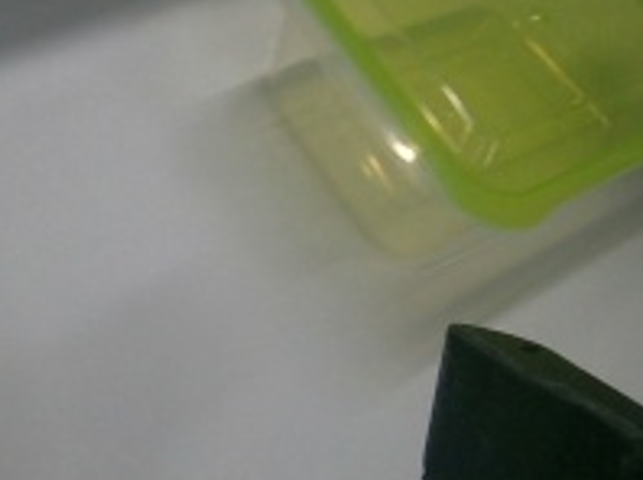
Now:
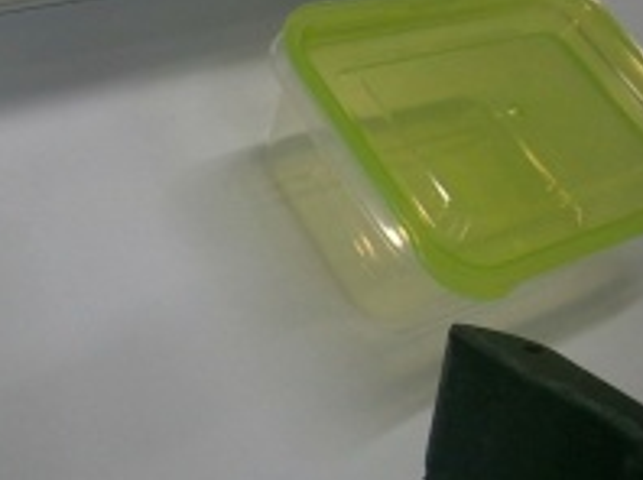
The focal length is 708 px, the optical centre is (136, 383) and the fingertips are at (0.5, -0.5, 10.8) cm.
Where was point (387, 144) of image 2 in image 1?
[401, 64]
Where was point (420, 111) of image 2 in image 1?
[435, 25]
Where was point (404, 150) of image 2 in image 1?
[420, 69]
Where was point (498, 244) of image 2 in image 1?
[525, 167]
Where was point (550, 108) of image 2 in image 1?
[575, 11]
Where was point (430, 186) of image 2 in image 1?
[449, 107]
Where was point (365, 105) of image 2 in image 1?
[375, 23]
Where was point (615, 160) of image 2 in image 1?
out of view
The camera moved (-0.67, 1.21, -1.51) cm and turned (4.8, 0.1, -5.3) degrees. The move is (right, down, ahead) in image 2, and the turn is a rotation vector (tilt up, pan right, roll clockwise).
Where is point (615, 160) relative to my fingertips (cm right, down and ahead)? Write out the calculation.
Match in image 1: out of view, so can't triangulate
Depth by eye ≈ 24.5 cm
Right of the camera ≈ 16.8 cm
Down from the camera ≈ -7.8 cm
From the fingertips = (right, down, depth) - fingertips = (16.8, -7.8, 24.5) - (0.5, -0.5, 10.8) = (16.3, -7.3, 13.7) cm
Between the fingers? no
